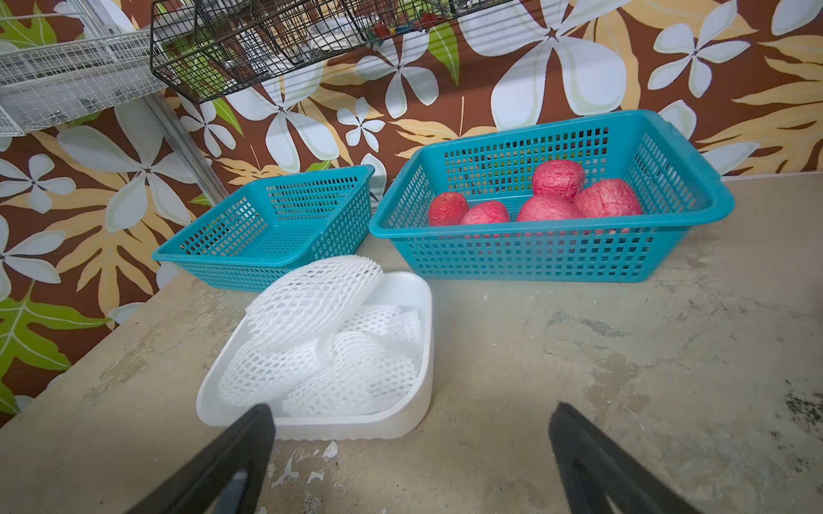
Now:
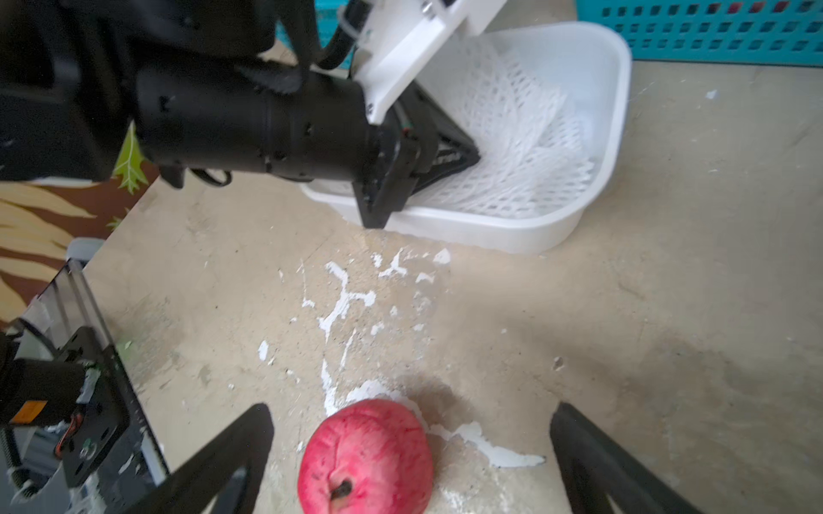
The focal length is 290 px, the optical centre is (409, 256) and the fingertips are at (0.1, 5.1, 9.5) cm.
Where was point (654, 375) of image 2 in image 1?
[490, 511]
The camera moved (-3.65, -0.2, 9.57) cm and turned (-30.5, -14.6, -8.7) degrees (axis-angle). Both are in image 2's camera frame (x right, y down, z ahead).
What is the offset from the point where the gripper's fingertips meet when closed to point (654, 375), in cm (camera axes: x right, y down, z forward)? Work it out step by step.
Match in image 1: (490, 511)
Lens distortion: small
Corrected for the turn = (490, 511) rotated by (30.5, 14.6, 8.7) degrees = (522, 333)
Disparity in x = 522 - 654 = -132 px
Pixels from centre = 522 - 409 = 113 px
Depth = (focal length * move right - pixels from centre * move ahead) / disparity = (290 * (-3.65) - 113 * 9.57) / (-132) = (-1058.5 - 1081.41) / (-132) = -2139.91 / (-132) = 16.2 cm
Right of the camera ≈ 13.8 cm
Down from the camera ≈ 6.2 cm
From the fingertips = (right, down, depth) - fingertips = (13.8, 6.2, 16.2) - (0.1, 5.1, 9.5) = (13.7, 1.1, 6.7) cm
Would closing now pinch that exact spot? no
